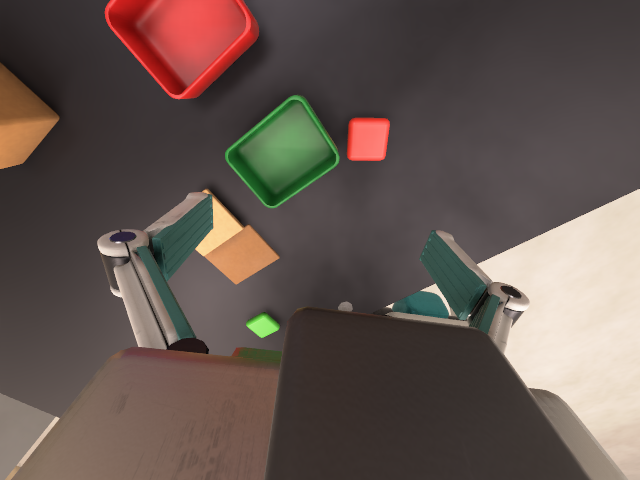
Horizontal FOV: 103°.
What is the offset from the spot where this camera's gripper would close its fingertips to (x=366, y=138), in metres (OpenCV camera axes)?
(0.043, -0.091, 0.076)

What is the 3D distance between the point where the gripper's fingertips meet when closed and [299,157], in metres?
0.125

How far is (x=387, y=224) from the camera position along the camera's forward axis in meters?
0.309

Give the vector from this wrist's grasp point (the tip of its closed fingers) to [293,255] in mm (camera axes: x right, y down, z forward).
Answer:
(-37, 28, 160)

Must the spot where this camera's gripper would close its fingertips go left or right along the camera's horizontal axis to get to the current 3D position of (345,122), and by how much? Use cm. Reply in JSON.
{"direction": "right", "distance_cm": 2.3}

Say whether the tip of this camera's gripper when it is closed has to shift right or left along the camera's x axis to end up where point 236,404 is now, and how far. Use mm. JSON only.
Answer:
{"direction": "left", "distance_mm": 16}

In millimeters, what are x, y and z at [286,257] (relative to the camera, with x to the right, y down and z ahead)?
(-44, 23, 335)

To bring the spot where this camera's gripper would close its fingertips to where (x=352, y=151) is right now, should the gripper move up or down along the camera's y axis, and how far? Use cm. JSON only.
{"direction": "up", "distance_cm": 8.0}

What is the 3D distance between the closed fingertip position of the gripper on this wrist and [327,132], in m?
0.126

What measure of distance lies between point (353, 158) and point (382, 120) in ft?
0.142

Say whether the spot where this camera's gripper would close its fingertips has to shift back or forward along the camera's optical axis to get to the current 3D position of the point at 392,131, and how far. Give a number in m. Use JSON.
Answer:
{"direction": "forward", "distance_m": 0.084}

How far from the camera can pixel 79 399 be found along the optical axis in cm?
4.0

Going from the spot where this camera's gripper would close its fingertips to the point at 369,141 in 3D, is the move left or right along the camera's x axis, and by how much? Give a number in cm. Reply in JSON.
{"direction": "right", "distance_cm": 4.6}

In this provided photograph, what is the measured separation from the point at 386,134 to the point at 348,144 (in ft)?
0.123

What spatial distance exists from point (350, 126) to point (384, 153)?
0.043 metres

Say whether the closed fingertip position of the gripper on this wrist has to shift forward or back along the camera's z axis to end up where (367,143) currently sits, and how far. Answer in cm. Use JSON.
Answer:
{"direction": "forward", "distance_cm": 7.8}

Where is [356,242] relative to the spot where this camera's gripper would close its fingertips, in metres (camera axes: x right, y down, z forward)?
(0.044, 0.011, 0.150)

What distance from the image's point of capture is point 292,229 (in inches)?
12.34

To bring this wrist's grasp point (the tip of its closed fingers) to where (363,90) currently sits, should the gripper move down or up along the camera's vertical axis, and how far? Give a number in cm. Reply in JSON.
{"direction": "up", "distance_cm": 13.2}

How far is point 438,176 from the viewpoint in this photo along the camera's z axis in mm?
279
